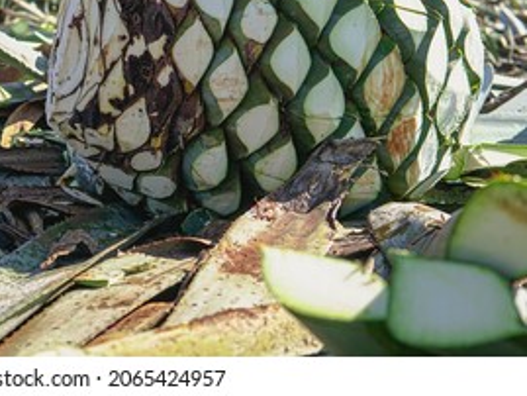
The green agave leaf at column 12, row 291 lies at a distance from the harvested agave heart at column 259, row 40 of about 0.5 m.
In this image, the depth of the harvested agave heart at column 259, row 40 is roughly 2.3 m.
The green agave leaf at column 12, row 291 sits 2.1 m from the camera.
